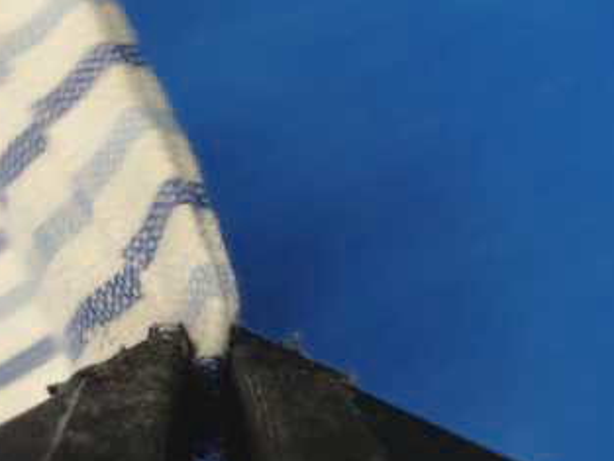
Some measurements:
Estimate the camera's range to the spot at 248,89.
12.0 inches.

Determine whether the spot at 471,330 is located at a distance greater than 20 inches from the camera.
Nope.

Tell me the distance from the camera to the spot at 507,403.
11.0 inches.

